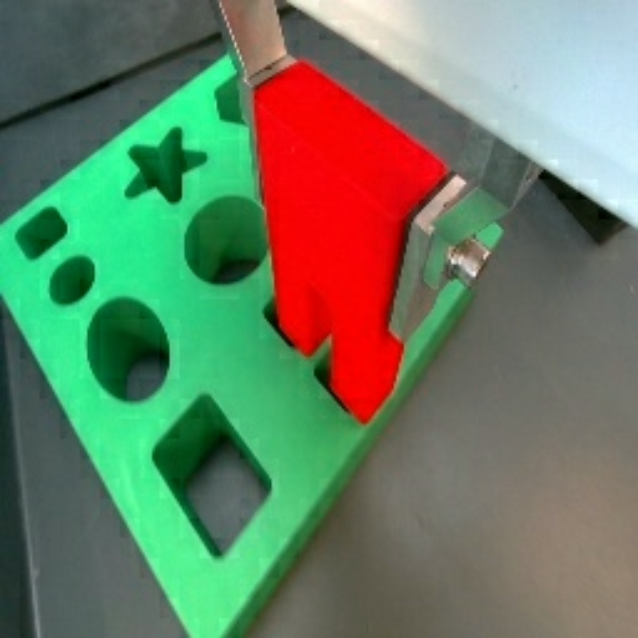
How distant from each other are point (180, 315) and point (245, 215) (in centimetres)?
7.2

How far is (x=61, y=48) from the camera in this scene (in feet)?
1.162

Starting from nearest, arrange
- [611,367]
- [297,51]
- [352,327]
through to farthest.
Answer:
1. [352,327]
2. [611,367]
3. [297,51]

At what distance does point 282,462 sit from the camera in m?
0.181

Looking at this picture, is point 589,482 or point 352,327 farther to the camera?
point 589,482

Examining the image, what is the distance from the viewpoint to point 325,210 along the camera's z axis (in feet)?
0.414

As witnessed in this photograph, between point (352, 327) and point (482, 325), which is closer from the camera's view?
point (352, 327)

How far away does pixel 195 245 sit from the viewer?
250 mm

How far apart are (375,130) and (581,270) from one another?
0.242 meters

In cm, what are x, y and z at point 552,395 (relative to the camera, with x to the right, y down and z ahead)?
(15.2, 3.5, 24.5)

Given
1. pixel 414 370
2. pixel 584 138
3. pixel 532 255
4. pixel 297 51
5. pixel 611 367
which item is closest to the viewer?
pixel 584 138

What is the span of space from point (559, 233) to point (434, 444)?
0.170 metres

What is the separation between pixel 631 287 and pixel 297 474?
10.39 inches

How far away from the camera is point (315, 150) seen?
0.386ft

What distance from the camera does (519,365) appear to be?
253mm

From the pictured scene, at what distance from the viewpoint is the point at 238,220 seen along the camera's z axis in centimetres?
26.1

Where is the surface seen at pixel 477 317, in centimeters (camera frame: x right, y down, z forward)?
(11.4, -0.2, 26.8)

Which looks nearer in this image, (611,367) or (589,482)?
(589,482)

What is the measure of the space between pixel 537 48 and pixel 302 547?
0.187m

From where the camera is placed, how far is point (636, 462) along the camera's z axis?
22.8 cm

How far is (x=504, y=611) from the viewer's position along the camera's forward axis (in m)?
0.199

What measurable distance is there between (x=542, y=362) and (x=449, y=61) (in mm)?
229

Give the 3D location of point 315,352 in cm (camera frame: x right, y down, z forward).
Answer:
(0.2, 1.2, 20.2)
